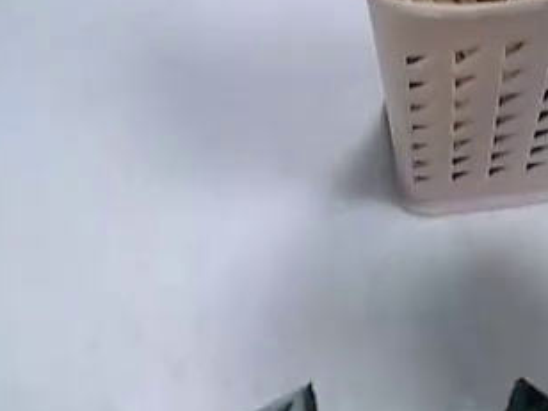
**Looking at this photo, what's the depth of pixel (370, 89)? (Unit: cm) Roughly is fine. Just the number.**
36

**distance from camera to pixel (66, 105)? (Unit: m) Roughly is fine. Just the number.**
0.38

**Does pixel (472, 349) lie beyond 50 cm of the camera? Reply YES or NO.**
NO

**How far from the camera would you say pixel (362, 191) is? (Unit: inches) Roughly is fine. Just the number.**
14

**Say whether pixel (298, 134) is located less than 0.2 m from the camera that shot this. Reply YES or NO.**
NO

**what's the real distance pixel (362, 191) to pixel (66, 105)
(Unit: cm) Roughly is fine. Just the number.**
14

